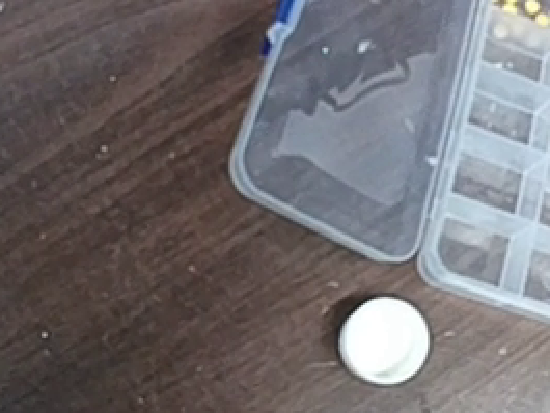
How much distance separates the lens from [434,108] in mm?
233

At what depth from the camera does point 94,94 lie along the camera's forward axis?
0.762 ft

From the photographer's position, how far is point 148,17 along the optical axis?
242mm

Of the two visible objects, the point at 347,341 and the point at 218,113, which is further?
the point at 218,113

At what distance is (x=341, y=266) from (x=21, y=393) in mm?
109

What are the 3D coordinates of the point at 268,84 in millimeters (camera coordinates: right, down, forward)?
(-2, -35, 197)

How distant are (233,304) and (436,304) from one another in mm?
66

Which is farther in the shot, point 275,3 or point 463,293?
point 275,3

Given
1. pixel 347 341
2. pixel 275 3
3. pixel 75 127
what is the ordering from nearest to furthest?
pixel 347 341, pixel 75 127, pixel 275 3

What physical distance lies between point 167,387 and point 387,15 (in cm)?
14.4

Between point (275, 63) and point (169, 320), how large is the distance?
3.34 inches

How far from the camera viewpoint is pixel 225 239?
8.77 inches

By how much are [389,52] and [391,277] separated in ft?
0.25

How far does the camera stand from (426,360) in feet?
0.71

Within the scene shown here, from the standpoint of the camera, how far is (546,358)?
222 mm

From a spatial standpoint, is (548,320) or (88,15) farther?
(88,15)

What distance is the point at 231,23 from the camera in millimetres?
245

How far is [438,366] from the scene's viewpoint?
21.8 centimetres

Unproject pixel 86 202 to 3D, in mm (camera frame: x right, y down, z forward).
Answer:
(-61, -1, 221)

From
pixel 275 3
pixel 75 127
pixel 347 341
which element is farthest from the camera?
pixel 275 3

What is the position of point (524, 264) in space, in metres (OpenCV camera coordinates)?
(0.079, 0.019, 0.212)

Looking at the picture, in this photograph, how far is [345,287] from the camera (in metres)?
0.22

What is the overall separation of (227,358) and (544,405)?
107 millimetres
